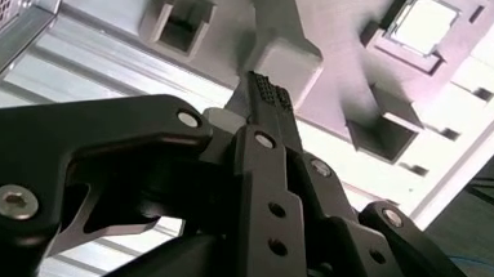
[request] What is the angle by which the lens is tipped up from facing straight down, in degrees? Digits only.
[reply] 34
